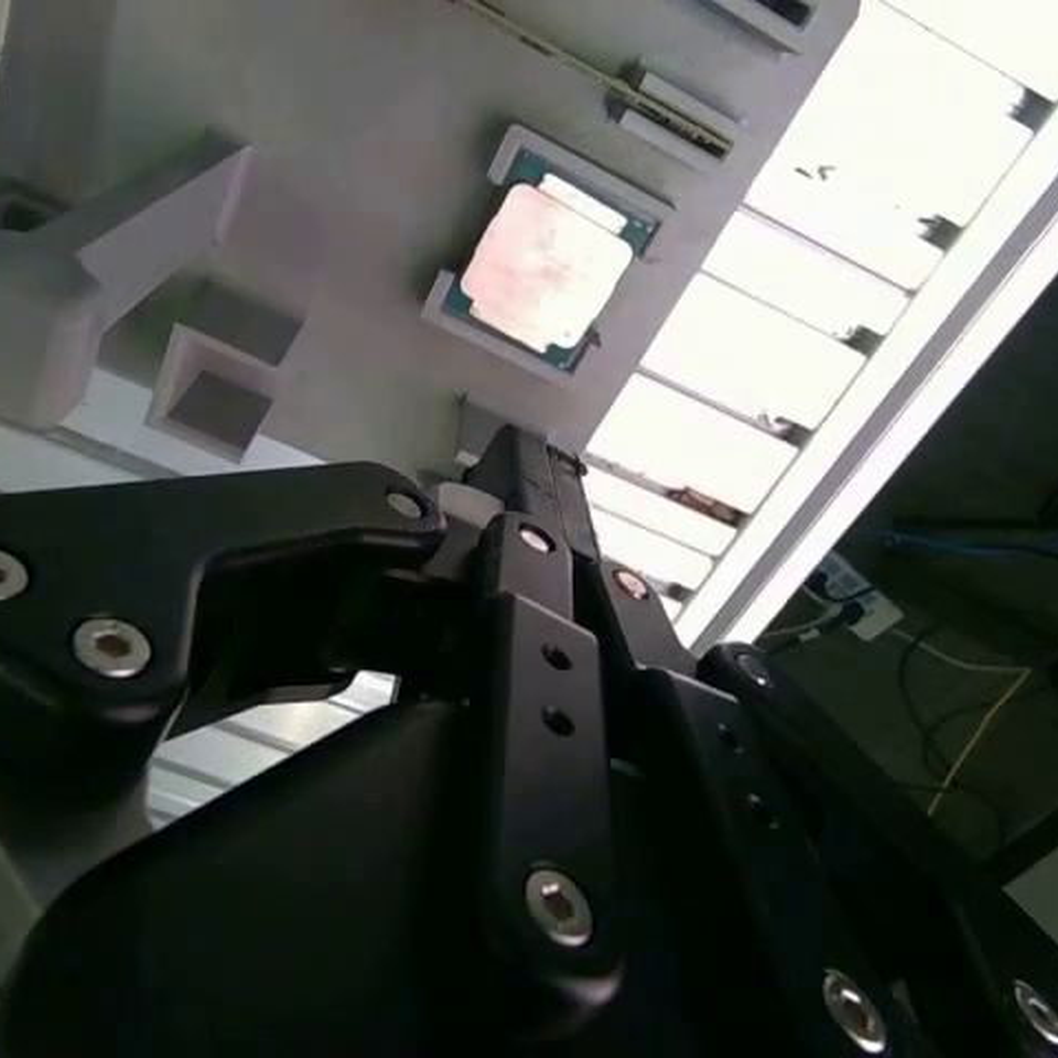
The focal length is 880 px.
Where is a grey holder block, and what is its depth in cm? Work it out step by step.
Pixel: (217, 384)
Edge pixels: (193, 443), (248, 298)
Apparent span = sqrt((248 - 193)**2 + (443 - 298)**2) = 155 px
Physical span ~ 5.2 cm
Depth = focal length * physical span / apparent span = 880 * 5.2 / 155 = 29.5 cm
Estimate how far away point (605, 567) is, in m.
0.13
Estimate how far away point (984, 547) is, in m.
1.21
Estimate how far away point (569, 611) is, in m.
0.11
